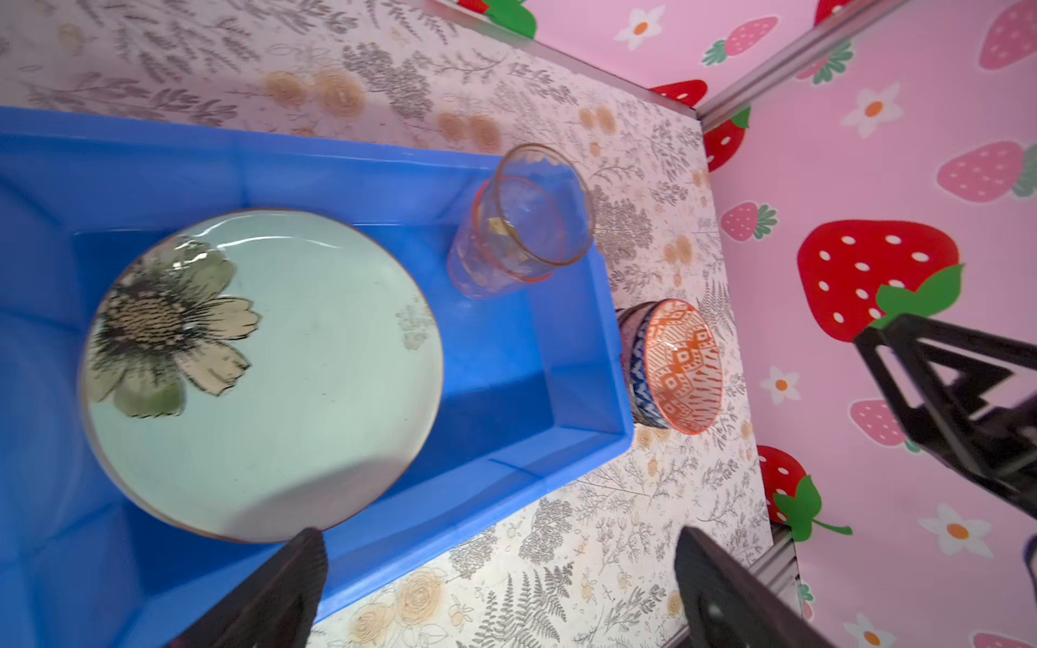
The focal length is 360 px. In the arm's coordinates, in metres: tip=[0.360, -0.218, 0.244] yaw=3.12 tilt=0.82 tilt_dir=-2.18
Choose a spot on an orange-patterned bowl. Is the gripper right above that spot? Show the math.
Orange-patterned bowl: at (682, 352)
Going straight down, the gripper lands at: (358, 466)
Offset right in the image: about 0.309 m
Offset up in the image: about 0.092 m
Image right, in the arm's axes = (cos(yaw), sin(yaw)) = (cos(3.12), sin(3.12)) = (-1.000, 0.022)
Image up, in the arm's axes = (-sin(yaw), cos(yaw)) = (-0.022, -1.000)
Move = offset right * image right + offset up * image up = 0.309 * (-1.000, 0.022) + 0.092 * (-0.022, -1.000) = (-0.311, -0.085) m
Goal = tip + move = (0.360, -0.218) + (-0.311, -0.085) = (0.049, -0.303) m
Distance to move = sqrt((-0.311)^2 + (-0.085)^2) = 0.322 m
Lined up (within 0.02 m)? 0.322 >= 0.02, so no
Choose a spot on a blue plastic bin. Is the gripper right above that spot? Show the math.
Blue plastic bin: at (106, 576)
Going straight down, the gripper lands at: (358, 466)
Offset right in the image: about -0.121 m
Offset up in the image: about -0.043 m
Image right, in the arm's axes = (cos(yaw), sin(yaw)) = (cos(3.12), sin(3.12)) = (-1.000, 0.022)
Image up, in the arm's axes = (-sin(yaw), cos(yaw)) = (-0.022, -1.000)
Move = offset right * image right + offset up * image up = -0.121 * (-1.000, 0.022) + (-0.043) * (-0.022, -1.000) = (0.122, 0.040) m
Goal = tip + move = (0.360, -0.218) + (0.122, 0.040) = (0.482, -0.178) m
Distance to move = sqrt(0.122^2 + 0.040^2) = 0.128 m
Lined up (within 0.02 m)? 0.128 >= 0.02, so no
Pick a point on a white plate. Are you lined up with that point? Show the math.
White plate: at (264, 460)
Going straight down, the gripper lands at: (358, 466)
Offset right in the image: about -0.057 m
Offset up in the image: about 0.007 m
Image right, in the arm's axes = (cos(yaw), sin(yaw)) = (cos(3.12), sin(3.12)) = (-1.000, 0.022)
Image up, in the arm's axes = (-sin(yaw), cos(yaw)) = (-0.022, -1.000)
Move = offset right * image right + offset up * image up = -0.057 * (-1.000, 0.022) + 0.007 * (-0.022, -1.000) = (0.057, -0.008) m
Goal = tip + move = (0.360, -0.218) + (0.057, -0.008) = (0.417, -0.226) m
Distance to move = sqrt(0.057^2 + (-0.008)^2) = 0.058 m
Lined up (within 0.02 m)? 0.058 >= 0.02, so no
